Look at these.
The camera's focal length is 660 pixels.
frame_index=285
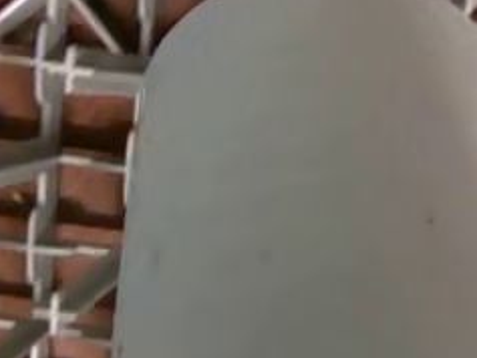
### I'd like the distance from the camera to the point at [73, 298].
Looks like 0.214 metres.

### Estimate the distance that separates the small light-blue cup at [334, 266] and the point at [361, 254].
Approximately 0.004 metres.

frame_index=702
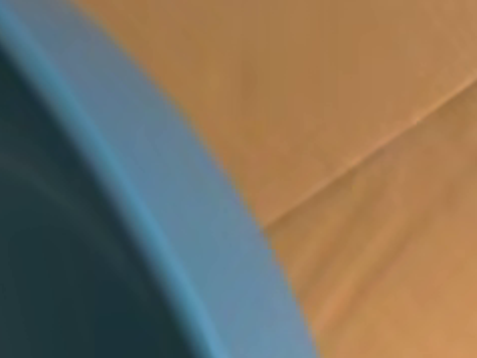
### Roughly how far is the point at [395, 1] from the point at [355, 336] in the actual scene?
approx 0.228 metres

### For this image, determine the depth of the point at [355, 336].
Approximately 0.448 metres.

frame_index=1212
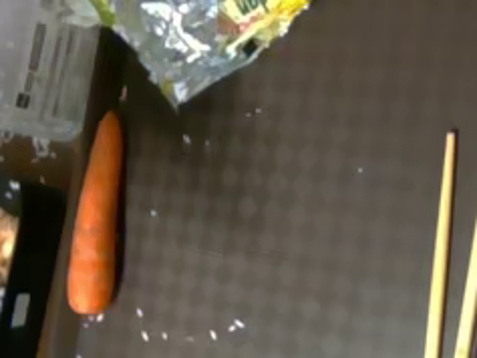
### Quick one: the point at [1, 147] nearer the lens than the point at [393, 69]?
nope

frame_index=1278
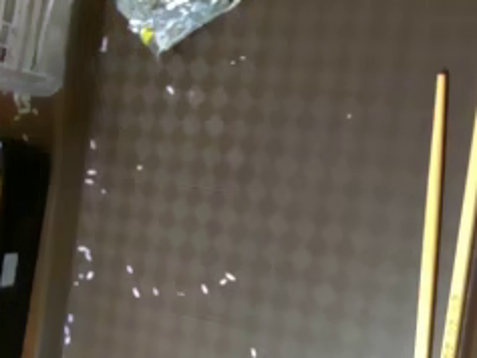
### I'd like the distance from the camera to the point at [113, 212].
I'd say 0.453 metres.

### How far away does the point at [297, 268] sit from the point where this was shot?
I'd say 0.378 metres.

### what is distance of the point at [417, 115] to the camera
It's 0.345 metres away.

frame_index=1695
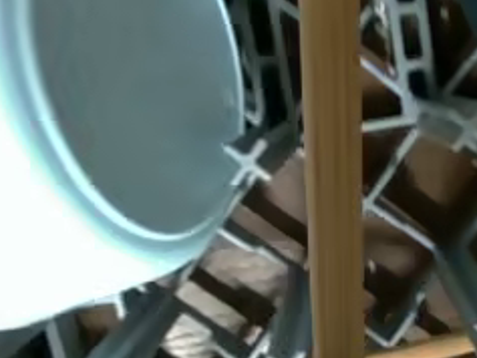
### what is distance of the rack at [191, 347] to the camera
It's about 0.261 metres away.

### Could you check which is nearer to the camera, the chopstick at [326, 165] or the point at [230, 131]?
The chopstick at [326, 165].

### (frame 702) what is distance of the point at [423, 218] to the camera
Estimated at 0.400 metres.

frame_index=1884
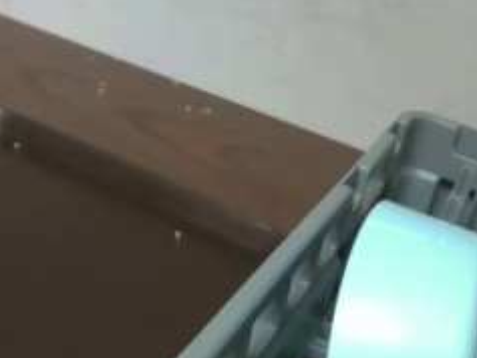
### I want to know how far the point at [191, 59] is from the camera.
0.680 metres, roughly.

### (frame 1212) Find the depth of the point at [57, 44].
The camera is 0.457 metres from the point at [57, 44].

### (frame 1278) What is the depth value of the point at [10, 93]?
Close to 0.515 metres.

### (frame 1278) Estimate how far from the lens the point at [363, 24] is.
Estimated at 0.366 metres.

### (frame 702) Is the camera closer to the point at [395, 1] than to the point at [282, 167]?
yep

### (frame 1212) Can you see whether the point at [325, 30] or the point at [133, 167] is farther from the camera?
The point at [133, 167] is further.

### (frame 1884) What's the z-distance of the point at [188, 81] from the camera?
Depth: 0.690 metres.

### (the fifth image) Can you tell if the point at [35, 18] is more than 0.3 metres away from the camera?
nope

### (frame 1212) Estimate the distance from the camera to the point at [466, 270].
The camera is 0.332 metres from the point at [466, 270].

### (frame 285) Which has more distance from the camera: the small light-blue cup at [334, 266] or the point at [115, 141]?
Looks like the point at [115, 141].

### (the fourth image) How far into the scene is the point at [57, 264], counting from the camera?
Looks like 0.475 metres.

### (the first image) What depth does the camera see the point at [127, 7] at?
The point at [127, 7] sits about 0.278 metres away.

